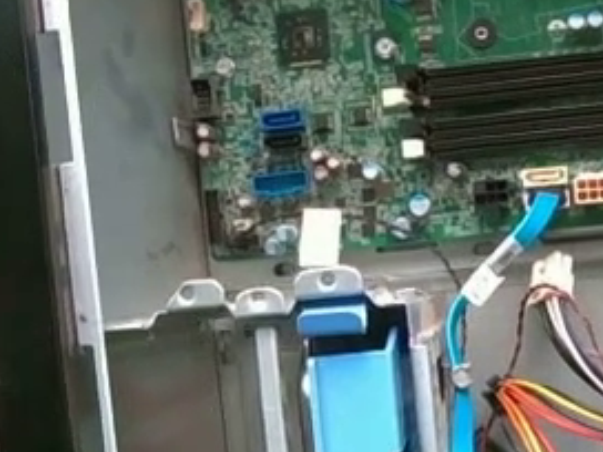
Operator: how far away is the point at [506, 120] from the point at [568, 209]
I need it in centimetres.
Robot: 4.3
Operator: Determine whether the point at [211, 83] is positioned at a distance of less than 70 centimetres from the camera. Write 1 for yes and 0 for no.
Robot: 1
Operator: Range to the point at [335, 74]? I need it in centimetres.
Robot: 37.0
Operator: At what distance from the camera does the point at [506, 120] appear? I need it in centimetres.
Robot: 34.8
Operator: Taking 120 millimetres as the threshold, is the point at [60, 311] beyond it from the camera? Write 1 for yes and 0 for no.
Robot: 1
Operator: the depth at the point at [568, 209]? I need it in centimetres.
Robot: 34.6
